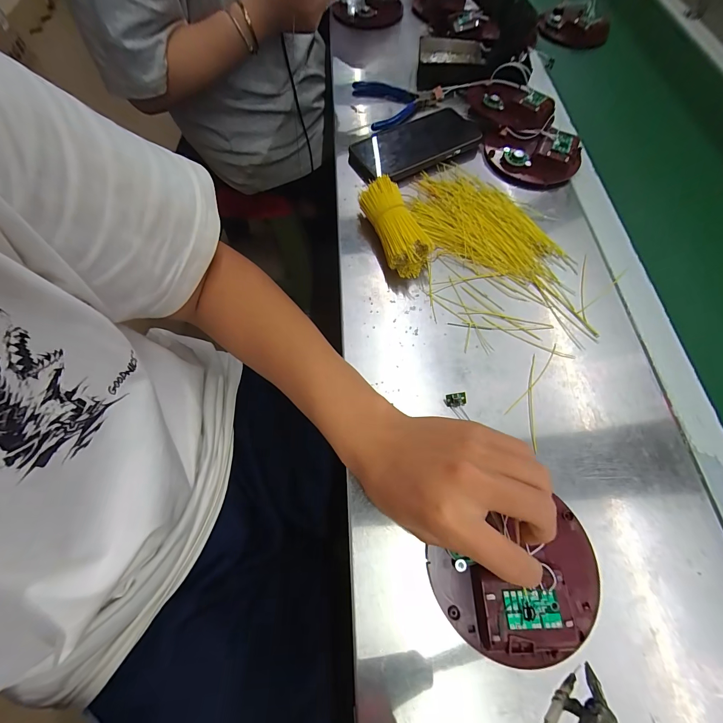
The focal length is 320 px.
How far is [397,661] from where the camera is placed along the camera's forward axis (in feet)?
1.000

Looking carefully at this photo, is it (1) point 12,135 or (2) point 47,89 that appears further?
(2) point 47,89

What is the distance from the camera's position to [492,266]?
35.1cm

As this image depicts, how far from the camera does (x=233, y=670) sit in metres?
0.307

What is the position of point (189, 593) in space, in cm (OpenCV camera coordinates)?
(-16.5, 22.2, 31.1)

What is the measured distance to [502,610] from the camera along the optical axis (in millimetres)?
215

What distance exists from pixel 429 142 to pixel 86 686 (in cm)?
67.5

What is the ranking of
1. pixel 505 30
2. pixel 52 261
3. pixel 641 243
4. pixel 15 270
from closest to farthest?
pixel 15 270 < pixel 52 261 < pixel 505 30 < pixel 641 243

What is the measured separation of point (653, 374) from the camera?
0.313 m

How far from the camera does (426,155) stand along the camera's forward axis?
0.405m

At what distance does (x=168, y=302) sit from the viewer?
0.268 metres

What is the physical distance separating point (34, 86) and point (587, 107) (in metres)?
0.745

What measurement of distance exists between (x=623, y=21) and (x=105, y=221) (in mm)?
793

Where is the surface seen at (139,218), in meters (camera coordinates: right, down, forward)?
(-0.148, -0.096, 0.217)

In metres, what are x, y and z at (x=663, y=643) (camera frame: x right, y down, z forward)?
(0.212, 0.198, 0.228)

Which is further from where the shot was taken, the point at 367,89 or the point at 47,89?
the point at 367,89

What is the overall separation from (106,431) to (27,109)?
0.185m

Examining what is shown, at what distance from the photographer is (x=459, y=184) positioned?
388 millimetres

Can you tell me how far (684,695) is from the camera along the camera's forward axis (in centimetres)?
21.8

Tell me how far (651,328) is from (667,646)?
0.267 meters

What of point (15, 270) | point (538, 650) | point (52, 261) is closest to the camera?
point (15, 270)

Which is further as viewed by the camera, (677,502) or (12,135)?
(677,502)

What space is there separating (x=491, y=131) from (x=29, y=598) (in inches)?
25.61
